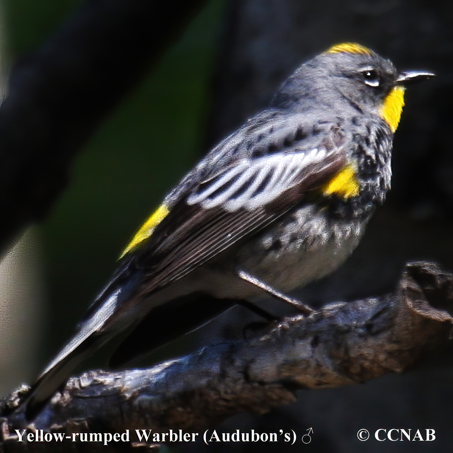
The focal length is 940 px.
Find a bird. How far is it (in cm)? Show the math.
Location: (253, 210)
Opposite edges: (27, 417), (424, 71)
Span in pixels = √((424 - 27)² + (417 - 71)²) = 527 px
True span ≈ 12.3 cm
Depth = focal length · true span / span in pixels = 940 · 12.3 / 527 = 21.9 cm
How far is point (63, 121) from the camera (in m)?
0.297
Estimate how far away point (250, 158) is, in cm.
22.7
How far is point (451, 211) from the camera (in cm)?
25.0
